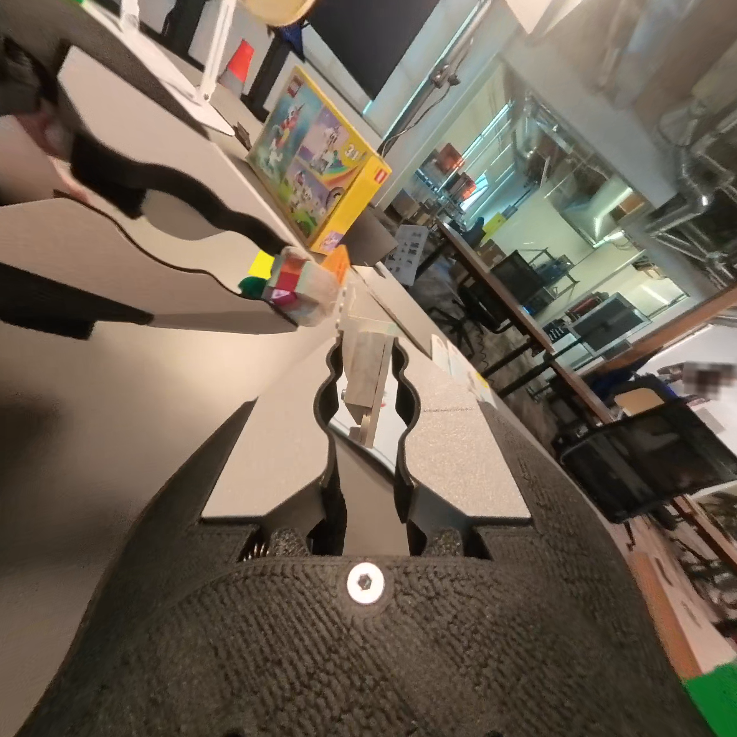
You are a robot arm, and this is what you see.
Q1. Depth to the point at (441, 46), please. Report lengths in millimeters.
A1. approximately 3977 mm

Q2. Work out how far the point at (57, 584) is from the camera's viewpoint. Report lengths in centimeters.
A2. approximately 10.5 cm

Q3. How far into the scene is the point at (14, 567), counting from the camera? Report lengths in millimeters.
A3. approximately 101 mm

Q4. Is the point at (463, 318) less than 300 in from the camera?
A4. yes

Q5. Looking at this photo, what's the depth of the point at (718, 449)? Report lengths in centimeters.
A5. approximately 144.9 cm

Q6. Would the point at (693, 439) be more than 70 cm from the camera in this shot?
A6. yes

